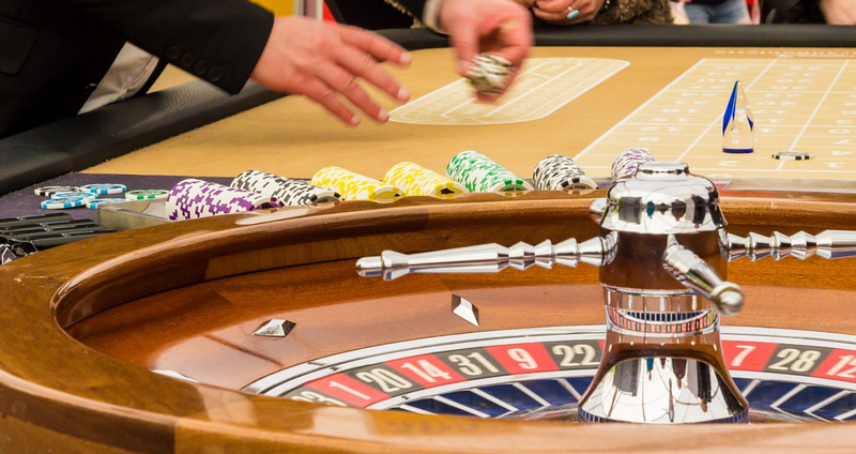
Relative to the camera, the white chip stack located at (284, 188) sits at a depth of 163.1 cm.
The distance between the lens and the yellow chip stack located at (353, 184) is 166.8 cm.
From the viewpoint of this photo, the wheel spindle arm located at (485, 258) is 104.9 cm away.
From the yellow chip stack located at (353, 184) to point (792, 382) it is 59.5 cm.
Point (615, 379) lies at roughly 108.0 cm from the camera.
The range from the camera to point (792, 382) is 119.3 cm.
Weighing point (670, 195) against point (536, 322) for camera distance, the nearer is point (670, 195).
